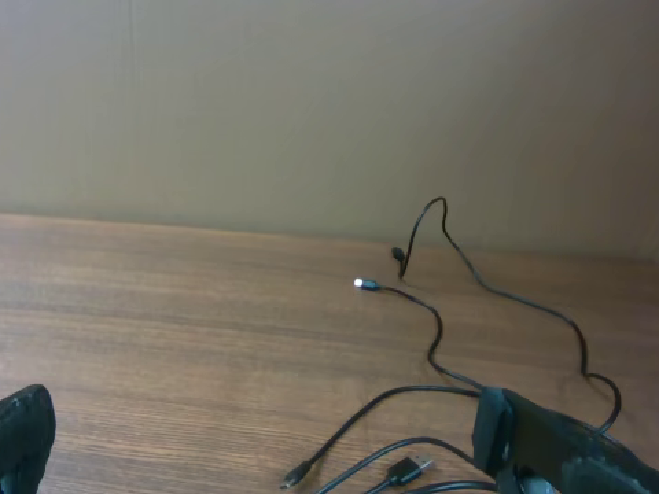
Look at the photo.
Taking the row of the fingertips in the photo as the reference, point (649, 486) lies below it.
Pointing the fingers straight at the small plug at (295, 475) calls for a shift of 15 millimeters to the right and 179 millimeters down.
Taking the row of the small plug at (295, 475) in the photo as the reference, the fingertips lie above it.
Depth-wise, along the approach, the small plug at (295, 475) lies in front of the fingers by 124 millimeters.
